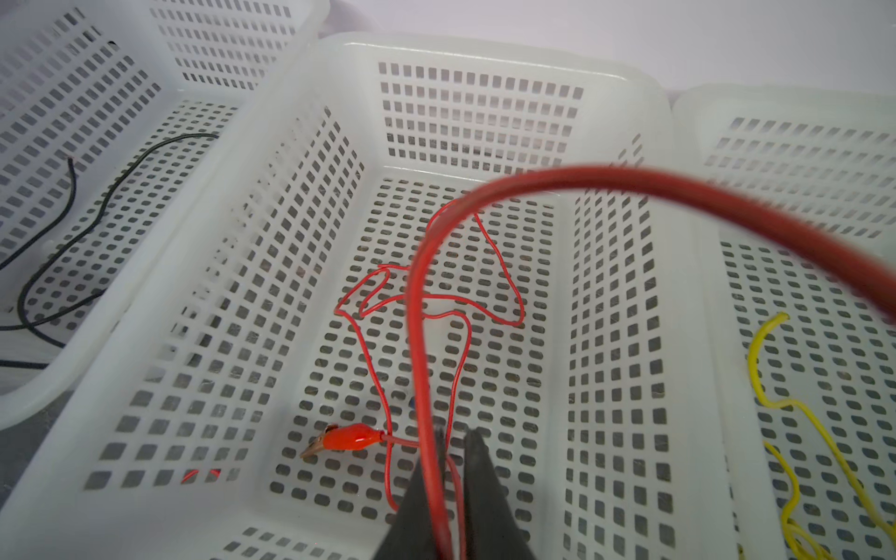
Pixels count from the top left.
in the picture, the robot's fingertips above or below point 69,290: below
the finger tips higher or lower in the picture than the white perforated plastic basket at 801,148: lower
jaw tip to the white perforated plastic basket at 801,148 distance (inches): 12
